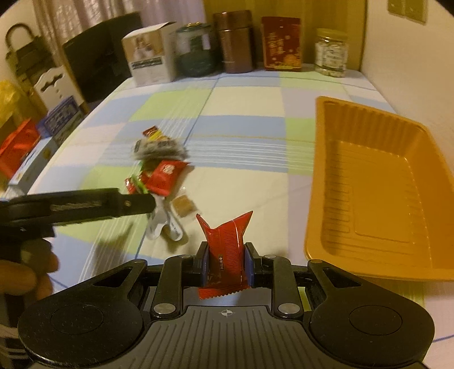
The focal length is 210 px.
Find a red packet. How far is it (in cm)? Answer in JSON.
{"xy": [226, 273], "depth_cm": 12.5}
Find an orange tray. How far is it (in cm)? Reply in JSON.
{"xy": [382, 209], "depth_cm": 22.5}
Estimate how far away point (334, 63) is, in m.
0.456
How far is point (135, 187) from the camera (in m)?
0.295
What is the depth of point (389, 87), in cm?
37.9
